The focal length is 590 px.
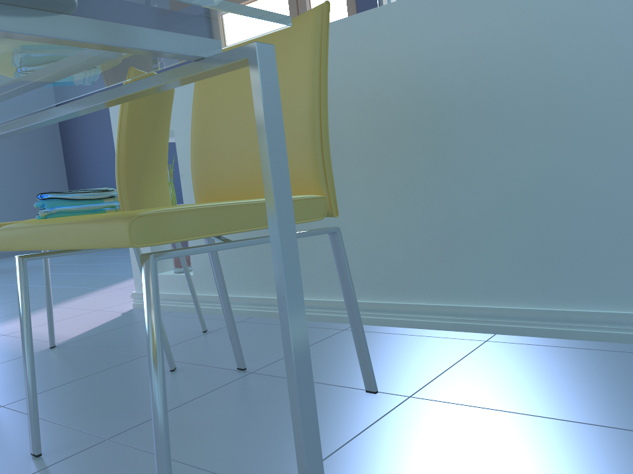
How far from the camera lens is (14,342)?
1.86 metres

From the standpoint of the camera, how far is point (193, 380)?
1.26 metres

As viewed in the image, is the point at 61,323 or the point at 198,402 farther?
the point at 61,323

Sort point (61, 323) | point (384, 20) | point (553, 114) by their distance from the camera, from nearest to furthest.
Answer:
point (553, 114), point (384, 20), point (61, 323)

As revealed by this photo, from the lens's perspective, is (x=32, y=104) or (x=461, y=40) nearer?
(x=32, y=104)

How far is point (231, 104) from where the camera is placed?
3.74ft

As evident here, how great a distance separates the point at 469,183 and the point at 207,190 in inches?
23.5

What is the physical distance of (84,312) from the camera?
2.26 metres

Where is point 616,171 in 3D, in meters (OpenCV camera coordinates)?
(0.60, -0.13, 1.16)

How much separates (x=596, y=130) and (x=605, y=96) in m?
0.07

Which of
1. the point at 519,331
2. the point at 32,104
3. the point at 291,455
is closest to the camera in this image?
the point at 291,455

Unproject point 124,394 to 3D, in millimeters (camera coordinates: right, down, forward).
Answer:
(-401, 328, 1226)

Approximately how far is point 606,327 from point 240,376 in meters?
0.77

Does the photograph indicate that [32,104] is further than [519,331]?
No

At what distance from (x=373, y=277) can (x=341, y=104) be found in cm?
46

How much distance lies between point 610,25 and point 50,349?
1.63 meters

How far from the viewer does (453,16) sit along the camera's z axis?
1.32 m

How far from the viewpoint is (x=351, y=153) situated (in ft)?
5.05

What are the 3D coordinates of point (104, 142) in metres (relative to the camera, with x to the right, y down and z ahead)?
(-2.15, -0.96, 5.96)

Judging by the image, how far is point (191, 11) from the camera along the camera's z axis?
600 mm

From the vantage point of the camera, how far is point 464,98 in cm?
133

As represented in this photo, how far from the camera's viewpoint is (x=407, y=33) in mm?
1396

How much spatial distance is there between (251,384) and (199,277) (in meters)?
0.84
